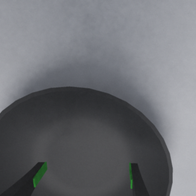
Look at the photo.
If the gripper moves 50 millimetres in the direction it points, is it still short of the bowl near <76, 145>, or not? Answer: nope
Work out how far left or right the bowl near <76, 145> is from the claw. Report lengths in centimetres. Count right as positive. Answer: -1.7
